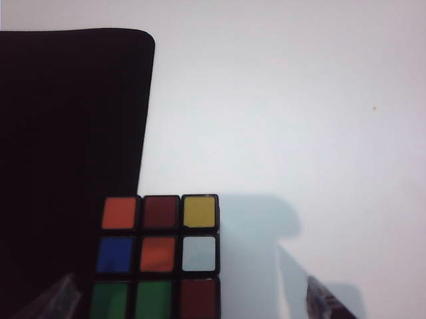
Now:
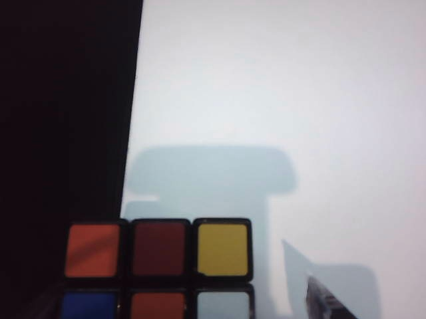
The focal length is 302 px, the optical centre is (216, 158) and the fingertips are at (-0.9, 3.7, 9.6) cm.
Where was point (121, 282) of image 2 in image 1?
[136, 232]
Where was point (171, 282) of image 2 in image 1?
[167, 231]
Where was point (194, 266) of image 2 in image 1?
[181, 221]
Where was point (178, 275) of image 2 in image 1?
[171, 226]
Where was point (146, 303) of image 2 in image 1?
[151, 243]
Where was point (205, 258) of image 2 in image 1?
[188, 216]
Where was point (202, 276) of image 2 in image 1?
[186, 228]
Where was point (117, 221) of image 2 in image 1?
[134, 196]
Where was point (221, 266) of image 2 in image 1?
[198, 221]
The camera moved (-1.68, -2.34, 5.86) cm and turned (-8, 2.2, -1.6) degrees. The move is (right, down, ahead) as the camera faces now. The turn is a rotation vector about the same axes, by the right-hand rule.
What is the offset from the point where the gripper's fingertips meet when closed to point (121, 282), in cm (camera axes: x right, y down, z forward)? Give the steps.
Match in image 1: (136, 232)
Lens distortion: small
With the camera's turn undone = (136, 232) rotated by (8, -2.2, 1.6) degrees = (124, 187)
Disparity in y = 187 − 282 = -95 px
Pixels from centre = 187 − 158 = 29 px
Depth = (focal length × move down − pixels from centre × move ahead) / disparity = (302 × (-2.34) − 29 × 5.86) / (-95) = (-706.68 − 169.94) / (-95) = -876.62 / (-95) = 9.2 cm
Right of the camera = (x − centre x) × depth / focal length = (121 − 216) × 9.2 / 302 = -2.9 cm
Down from the camera = (y − centre y) × depth / focal length = (282 − 158) × 9.2 / 302 = 3.8 cm
Offset = (right, down, depth) − fingertips = (-2.9, 3.8, 9.2) − (-0.9, 3.7, 9.6) = (-2.0, 0.1, -0.4) cm
Would the fingertips close on that exact spot? yes
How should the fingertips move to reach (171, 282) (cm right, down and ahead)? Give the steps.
Match in image 1: (167, 231)
Lens distortion: small
With the camera's turn undone = (167, 231) rotated by (8, -2.2, 1.6) degrees = (155, 186)
Disparity in y = 186 − 282 = -96 px
Pixels from centre = 186 − 158 = 28 px
Depth = (focal length × move down − pixels from centre × move ahead) / disparity = (302 × (-2.34) − 28 × 5.86) / (-96) = (-706.68 − 164.08) / (-96) = -870.76 / (-96) = 9.1 cm
Right of the camera = (x − centre x) × depth / focal length = (171 − 216) × 9.1 / 302 = -1.4 cm
Down from the camera = (y − centre y) × depth / focal length = (282 − 158) × 9.1 / 302 = 3.7 cm
Offset = (right, down, depth) − fingertips = (-1.4, 3.7, 9.1) − (-0.9, 3.7, 9.6) = (-0.5, 0.0, -0.5) cm
Would the fingertips close on that exact spot? yes
